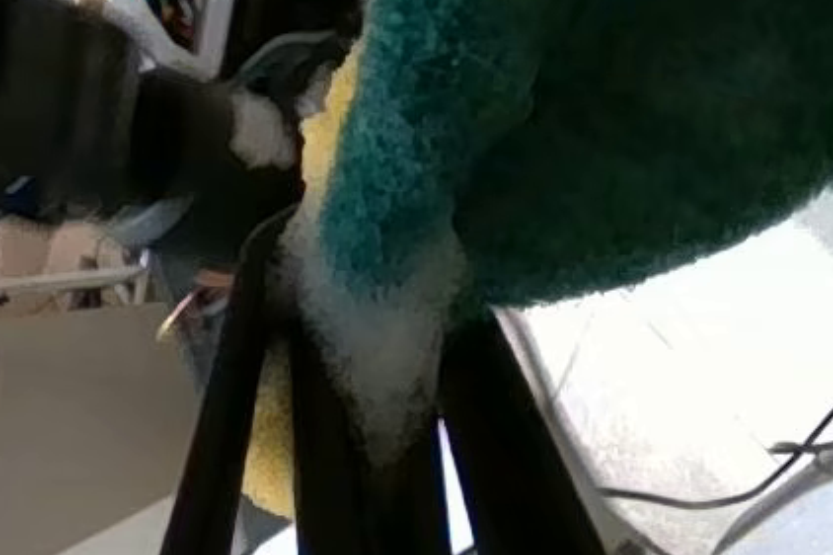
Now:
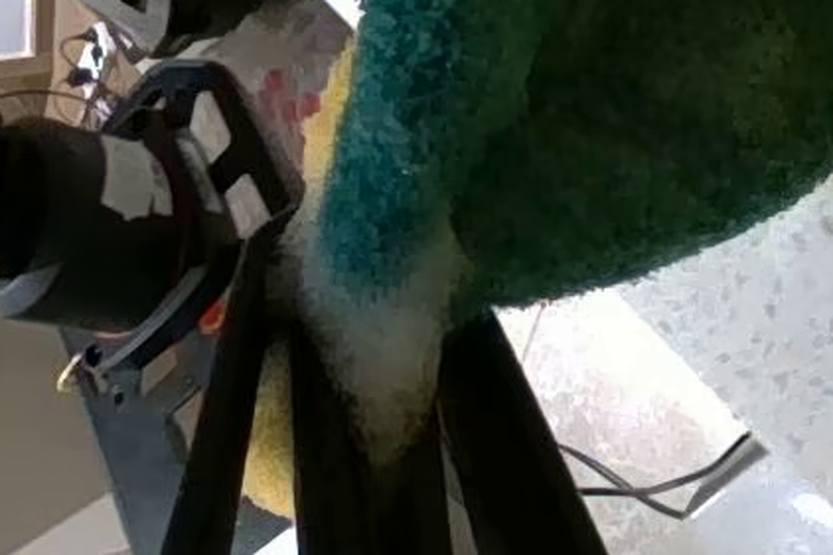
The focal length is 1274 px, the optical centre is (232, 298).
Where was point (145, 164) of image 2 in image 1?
[272, 118]
